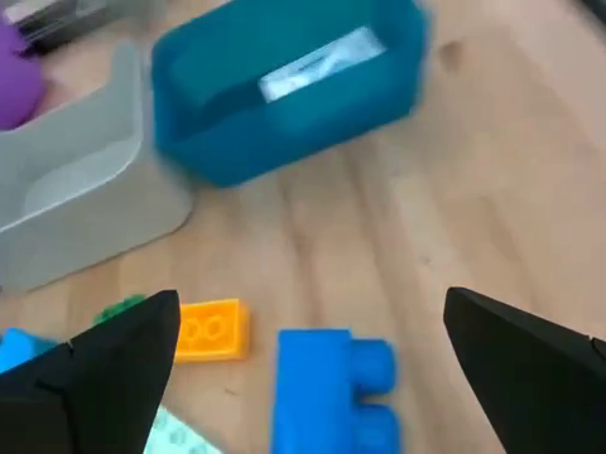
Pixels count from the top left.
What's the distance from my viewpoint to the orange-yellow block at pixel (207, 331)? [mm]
243 mm

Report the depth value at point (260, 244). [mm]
286 mm

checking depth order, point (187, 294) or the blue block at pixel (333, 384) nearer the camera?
the blue block at pixel (333, 384)

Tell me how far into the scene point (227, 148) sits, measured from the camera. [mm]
278 mm

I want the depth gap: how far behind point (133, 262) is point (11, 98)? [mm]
110 mm

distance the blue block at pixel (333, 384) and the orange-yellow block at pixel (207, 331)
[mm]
85 mm

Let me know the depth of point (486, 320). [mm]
91 mm

